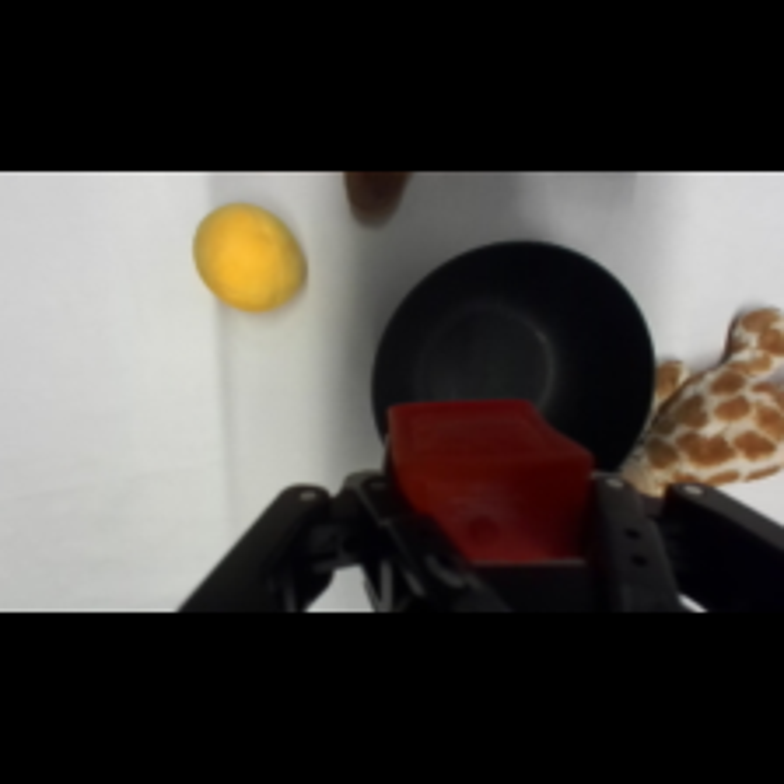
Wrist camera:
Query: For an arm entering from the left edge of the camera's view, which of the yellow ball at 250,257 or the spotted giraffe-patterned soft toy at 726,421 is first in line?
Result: The yellow ball
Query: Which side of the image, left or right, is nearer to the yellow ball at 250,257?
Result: Left
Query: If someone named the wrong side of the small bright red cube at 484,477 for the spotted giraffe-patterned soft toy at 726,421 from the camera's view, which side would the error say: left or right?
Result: Left
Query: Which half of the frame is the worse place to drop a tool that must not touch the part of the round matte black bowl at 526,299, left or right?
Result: Right
